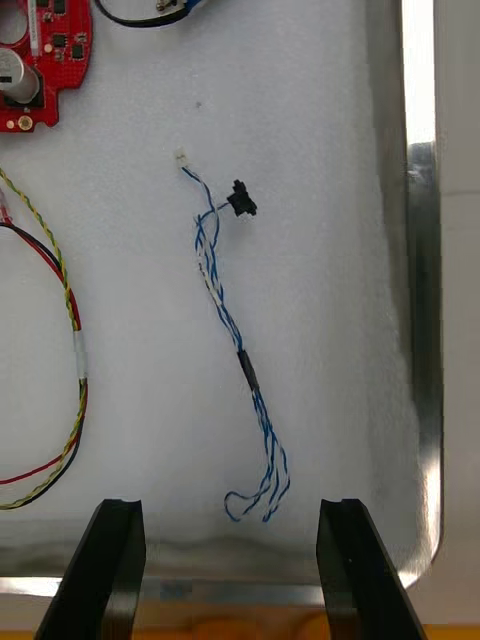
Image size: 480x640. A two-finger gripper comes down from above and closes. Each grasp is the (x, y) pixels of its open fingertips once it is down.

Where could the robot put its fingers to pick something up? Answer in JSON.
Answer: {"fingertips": [[212, 223], [271, 180]]}

